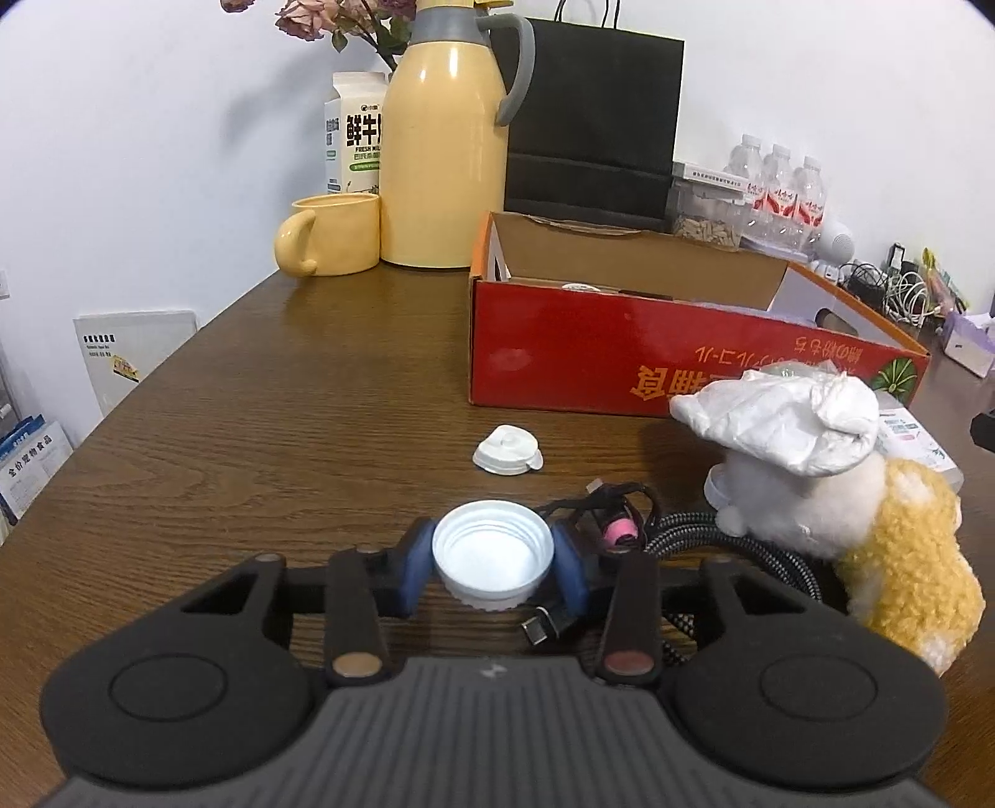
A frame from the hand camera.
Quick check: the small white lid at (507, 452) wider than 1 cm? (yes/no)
Yes.
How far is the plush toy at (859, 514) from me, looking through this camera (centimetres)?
About 12.6 cm.
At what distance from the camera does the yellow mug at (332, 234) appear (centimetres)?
About 41.8 cm.
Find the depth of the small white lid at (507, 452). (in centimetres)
About 20.6 cm.
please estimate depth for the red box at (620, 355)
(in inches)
About 9.0 in.
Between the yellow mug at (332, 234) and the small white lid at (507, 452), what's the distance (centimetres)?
About 33.5 cm.
